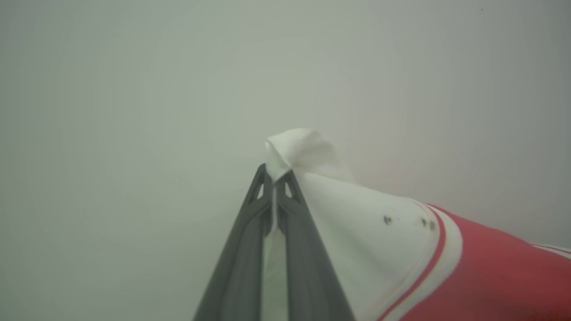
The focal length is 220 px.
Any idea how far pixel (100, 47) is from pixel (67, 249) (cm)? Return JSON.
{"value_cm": 22}
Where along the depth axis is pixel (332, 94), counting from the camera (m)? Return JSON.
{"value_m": 0.24}
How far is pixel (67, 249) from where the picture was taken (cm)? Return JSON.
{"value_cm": 23}
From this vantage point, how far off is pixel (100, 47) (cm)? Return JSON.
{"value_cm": 20}
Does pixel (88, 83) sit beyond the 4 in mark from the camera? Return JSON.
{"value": true}
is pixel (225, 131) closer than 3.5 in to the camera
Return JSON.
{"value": false}
